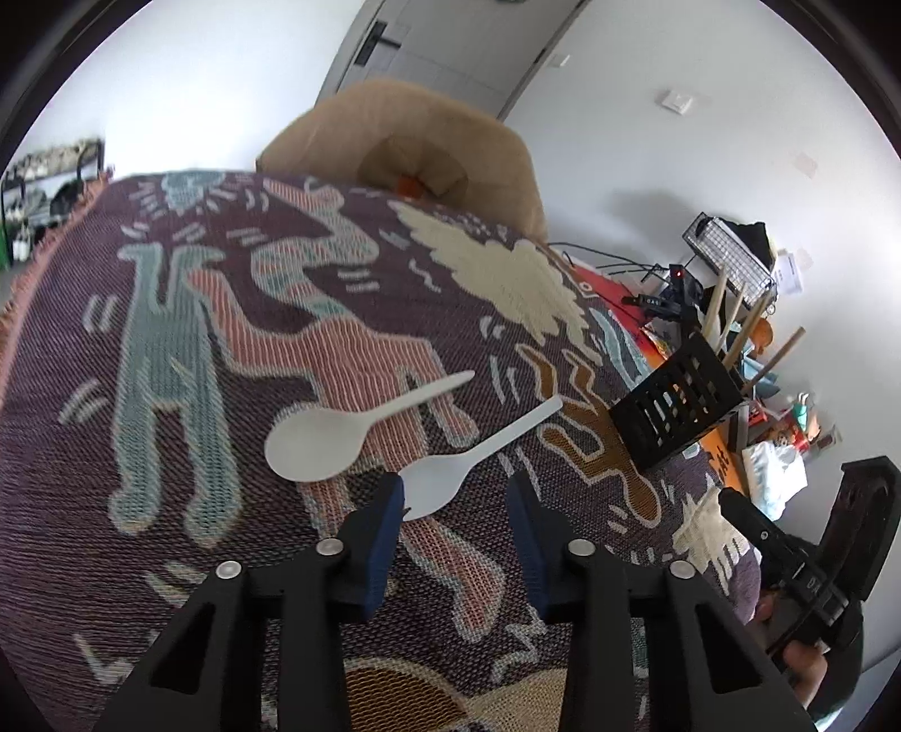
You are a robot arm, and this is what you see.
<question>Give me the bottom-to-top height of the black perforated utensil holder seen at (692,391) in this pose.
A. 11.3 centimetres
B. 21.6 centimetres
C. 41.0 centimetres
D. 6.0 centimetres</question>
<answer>A</answer>
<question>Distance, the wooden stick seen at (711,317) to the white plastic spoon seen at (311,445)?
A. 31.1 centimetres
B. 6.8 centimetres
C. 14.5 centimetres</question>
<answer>A</answer>
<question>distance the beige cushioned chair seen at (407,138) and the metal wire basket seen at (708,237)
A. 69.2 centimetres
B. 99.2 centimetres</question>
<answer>A</answer>
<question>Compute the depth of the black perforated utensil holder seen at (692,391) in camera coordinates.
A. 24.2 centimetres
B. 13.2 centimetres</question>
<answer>A</answer>
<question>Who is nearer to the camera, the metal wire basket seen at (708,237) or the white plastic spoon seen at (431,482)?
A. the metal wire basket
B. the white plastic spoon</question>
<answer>B</answer>
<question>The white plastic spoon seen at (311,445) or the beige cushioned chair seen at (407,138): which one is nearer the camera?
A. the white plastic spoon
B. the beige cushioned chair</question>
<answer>A</answer>
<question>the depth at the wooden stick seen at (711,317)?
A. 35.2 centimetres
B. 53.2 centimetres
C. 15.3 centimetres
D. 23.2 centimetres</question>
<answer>D</answer>
